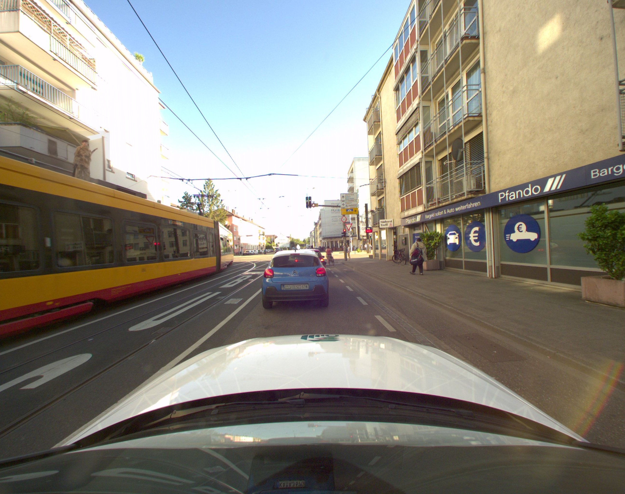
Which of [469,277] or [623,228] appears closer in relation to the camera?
[623,228]

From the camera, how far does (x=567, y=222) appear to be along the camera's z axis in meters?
6.01

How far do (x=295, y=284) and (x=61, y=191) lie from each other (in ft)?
17.5

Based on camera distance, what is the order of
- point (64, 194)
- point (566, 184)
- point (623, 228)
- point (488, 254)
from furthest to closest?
point (488, 254) > point (566, 184) > point (64, 194) > point (623, 228)

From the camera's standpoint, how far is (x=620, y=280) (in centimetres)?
427

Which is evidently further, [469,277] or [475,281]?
[469,277]

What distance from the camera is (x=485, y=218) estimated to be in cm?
835

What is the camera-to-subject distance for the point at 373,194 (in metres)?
20.5

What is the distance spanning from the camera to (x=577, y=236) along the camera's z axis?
471cm

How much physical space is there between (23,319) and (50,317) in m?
0.45

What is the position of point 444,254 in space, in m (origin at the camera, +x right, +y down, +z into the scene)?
(6.18, 0.43, 11.29)

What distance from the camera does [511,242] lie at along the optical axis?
7610 millimetres

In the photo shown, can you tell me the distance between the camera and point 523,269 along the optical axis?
23.6 feet

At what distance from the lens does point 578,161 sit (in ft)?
18.3

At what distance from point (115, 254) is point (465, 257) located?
1221 cm

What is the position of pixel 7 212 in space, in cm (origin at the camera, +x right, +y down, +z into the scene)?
(-751, -79, 567)

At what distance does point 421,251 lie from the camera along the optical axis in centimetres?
993

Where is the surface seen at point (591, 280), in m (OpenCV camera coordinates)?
(5.51, 0.68, 4.69)

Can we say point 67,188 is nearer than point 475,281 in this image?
Yes

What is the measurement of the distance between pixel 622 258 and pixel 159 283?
1183 cm

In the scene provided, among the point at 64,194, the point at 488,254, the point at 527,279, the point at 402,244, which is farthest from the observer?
the point at 402,244

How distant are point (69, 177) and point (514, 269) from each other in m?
12.3

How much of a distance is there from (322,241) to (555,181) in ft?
225
